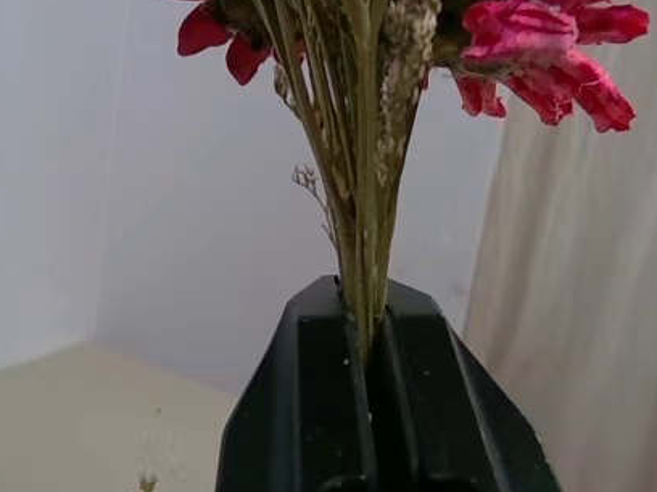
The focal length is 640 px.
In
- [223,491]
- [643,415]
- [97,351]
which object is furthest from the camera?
[643,415]

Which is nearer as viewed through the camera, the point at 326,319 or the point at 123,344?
the point at 326,319

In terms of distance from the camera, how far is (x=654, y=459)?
944mm

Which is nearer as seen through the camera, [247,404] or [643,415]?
[247,404]

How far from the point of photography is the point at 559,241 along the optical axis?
95.9 cm

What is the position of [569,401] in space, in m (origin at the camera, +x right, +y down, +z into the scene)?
(0.365, 0.237, 0.978)

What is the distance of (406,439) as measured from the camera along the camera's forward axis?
6.4 centimetres

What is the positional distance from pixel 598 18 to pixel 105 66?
75.4cm

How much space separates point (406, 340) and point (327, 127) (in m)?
0.028

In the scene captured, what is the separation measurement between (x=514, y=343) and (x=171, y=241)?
0.545 m

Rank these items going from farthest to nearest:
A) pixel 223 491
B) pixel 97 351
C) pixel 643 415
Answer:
pixel 643 415 > pixel 97 351 > pixel 223 491

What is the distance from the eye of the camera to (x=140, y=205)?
0.862m

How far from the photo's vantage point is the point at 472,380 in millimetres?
71

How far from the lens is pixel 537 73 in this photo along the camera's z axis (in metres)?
0.094

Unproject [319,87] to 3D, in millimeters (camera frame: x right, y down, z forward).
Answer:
(-1, -20, 80)

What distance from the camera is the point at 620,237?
36.61 inches

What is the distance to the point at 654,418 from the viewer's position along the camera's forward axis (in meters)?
0.939

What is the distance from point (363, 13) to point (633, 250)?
0.953 m

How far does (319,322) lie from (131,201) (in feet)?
2.722

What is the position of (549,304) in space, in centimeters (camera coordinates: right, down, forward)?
(33.3, 8.9, 97.4)

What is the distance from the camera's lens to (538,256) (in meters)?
0.972

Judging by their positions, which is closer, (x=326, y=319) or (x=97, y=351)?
(x=326, y=319)
